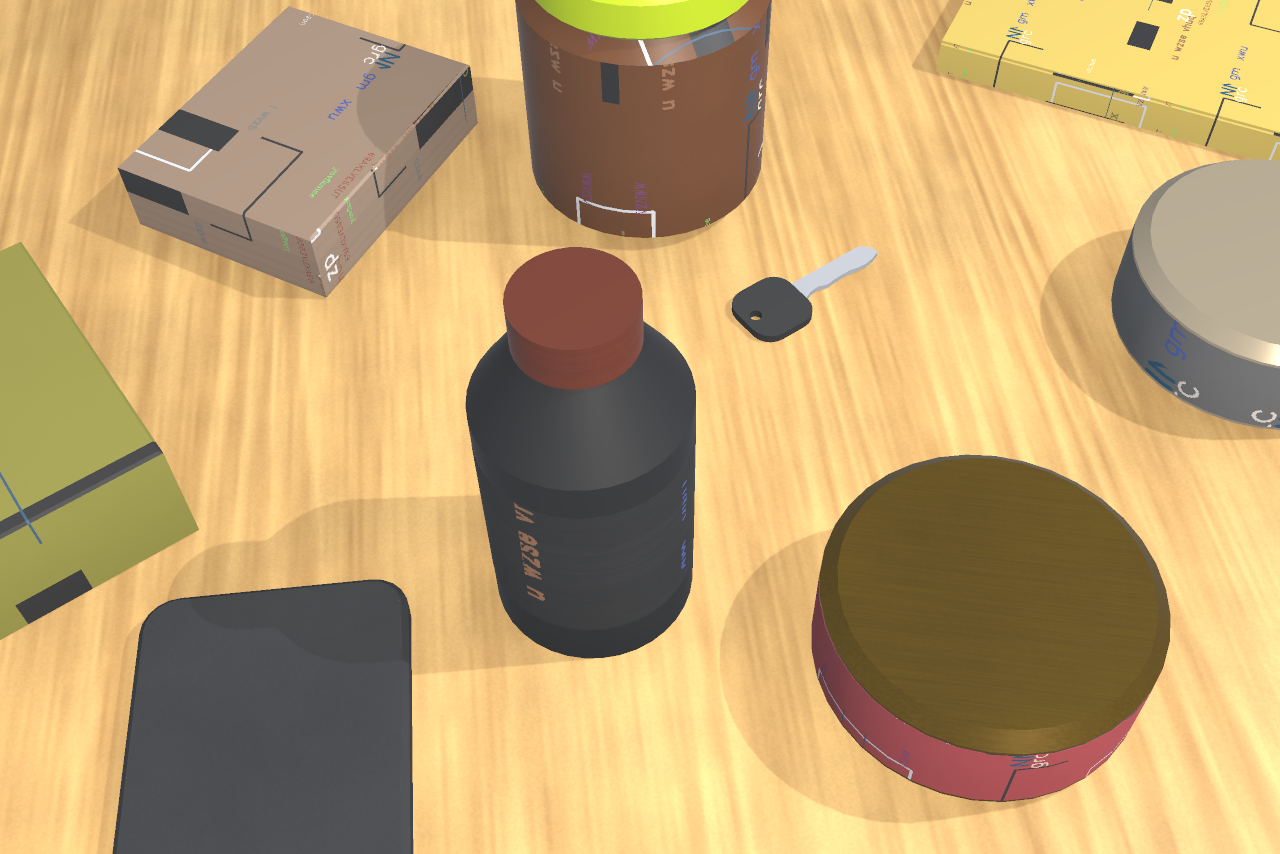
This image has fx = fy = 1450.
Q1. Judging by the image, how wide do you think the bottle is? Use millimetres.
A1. 51

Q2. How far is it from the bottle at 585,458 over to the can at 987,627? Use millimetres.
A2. 107

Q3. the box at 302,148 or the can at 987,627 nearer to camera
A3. can

